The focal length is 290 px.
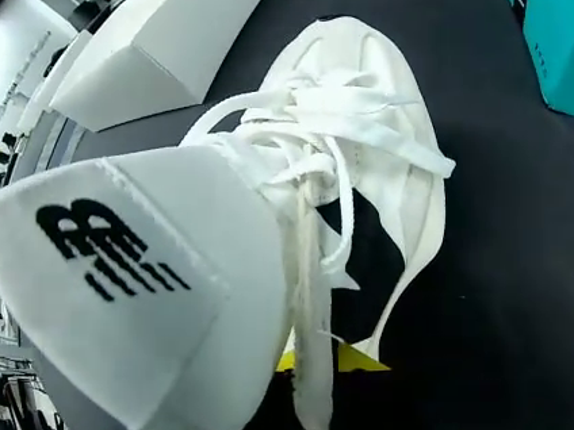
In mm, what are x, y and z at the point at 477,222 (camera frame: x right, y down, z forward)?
(142, 3, 180)

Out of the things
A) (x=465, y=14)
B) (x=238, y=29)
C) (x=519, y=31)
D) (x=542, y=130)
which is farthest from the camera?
(x=238, y=29)

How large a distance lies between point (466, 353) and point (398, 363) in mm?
52

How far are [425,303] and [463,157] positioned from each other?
0.404 feet

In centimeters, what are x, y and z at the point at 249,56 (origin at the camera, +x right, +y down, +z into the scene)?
(-5.7, -21.9, 34.7)

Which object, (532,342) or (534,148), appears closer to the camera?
(532,342)

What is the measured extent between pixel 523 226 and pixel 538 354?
0.336 ft

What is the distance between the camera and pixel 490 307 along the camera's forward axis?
0.517 ft

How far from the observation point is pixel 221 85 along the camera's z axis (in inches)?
13.75

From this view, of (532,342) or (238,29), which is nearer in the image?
(532,342)

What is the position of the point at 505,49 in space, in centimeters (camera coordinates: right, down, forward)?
(22.9, -19.3, 20.4)

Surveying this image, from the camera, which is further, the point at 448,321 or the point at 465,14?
the point at 465,14

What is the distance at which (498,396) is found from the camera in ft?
0.43

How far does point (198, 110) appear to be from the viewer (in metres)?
0.35

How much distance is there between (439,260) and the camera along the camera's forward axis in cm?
18.4

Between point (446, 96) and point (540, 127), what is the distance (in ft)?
0.32

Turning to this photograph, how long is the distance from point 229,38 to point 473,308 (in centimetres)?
44.6

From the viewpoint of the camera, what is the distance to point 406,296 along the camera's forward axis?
187mm

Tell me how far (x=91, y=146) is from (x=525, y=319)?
746 millimetres

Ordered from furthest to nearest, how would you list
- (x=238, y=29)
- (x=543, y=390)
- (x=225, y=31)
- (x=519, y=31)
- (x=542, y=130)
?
(x=238, y=29), (x=225, y=31), (x=519, y=31), (x=542, y=130), (x=543, y=390)

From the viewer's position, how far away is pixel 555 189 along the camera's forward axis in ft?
0.51

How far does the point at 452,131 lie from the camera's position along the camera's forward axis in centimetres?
20.7

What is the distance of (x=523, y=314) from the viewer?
144 mm
